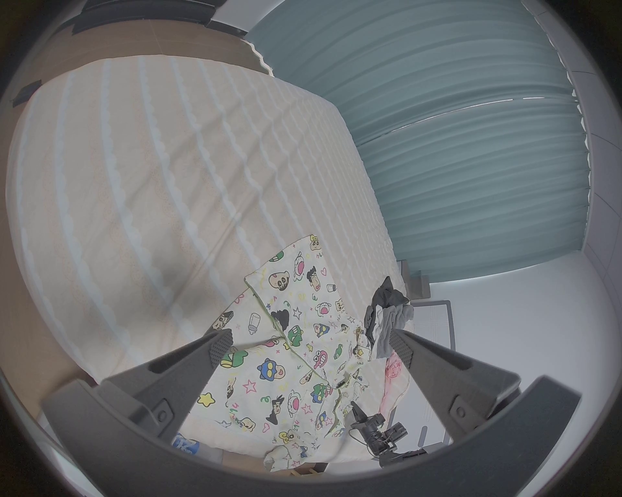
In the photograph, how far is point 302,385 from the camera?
30.2cm

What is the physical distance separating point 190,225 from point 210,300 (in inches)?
4.38

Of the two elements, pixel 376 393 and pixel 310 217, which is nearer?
pixel 310 217

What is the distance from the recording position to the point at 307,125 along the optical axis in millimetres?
548

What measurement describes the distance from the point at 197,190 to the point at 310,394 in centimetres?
46.9

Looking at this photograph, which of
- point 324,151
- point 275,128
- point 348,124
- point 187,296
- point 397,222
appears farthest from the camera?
point 397,222

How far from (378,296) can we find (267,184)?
2.323 ft

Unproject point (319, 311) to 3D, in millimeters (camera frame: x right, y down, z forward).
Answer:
(22, 154, 404)

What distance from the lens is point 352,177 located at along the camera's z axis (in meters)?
0.840

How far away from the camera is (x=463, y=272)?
4.883 ft

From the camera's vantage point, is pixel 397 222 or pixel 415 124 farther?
pixel 397 222

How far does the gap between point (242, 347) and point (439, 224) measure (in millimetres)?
1762

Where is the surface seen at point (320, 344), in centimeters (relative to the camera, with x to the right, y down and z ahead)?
(2.4, 23.2, 37.7)

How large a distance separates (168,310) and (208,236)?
0.117 metres

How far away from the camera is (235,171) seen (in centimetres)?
27.9

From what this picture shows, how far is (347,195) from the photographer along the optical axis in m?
0.714

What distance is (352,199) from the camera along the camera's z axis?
75.5 centimetres

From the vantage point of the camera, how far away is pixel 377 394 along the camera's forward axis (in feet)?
2.121

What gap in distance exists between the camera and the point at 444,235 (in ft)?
4.491

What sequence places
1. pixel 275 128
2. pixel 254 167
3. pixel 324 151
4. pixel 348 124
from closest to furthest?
pixel 254 167
pixel 275 128
pixel 324 151
pixel 348 124

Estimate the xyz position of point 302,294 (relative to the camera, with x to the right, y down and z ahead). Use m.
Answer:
(-0.018, 0.099, 0.361)

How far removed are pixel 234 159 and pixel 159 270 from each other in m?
0.232

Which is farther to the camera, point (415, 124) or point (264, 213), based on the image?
point (415, 124)
